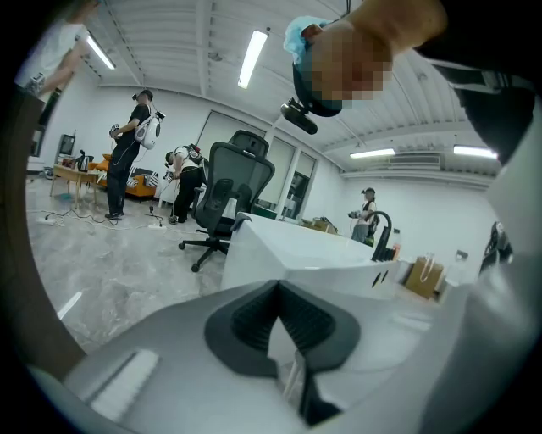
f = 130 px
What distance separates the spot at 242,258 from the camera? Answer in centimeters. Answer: about 49.9 cm
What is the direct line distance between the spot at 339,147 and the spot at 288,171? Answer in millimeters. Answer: about 1517 mm
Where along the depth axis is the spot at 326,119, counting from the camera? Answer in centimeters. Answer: about 226.3 cm
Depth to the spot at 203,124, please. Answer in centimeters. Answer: about 237.8 cm
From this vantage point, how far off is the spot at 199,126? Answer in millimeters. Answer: about 2360 mm
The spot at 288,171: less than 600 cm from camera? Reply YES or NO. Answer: YES
